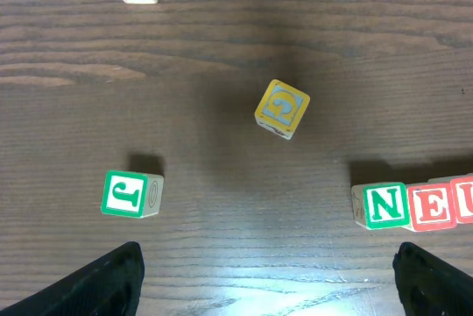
Q: After swapping the positions of the pale-sided cube located at [133, 192] and the yellow-faced cube located at [283, 105] in an editor, which side of the pale-sided cube located at [133, 192] is the yellow-faced cube located at [283, 105] on, right or left?
A: Left
Q: Quick one: tapping the pale-sided cube located at [133, 192] to move it nearer the yellow-faced cube located at [283, 105]. left or right side, as seen in the image?
A: Left
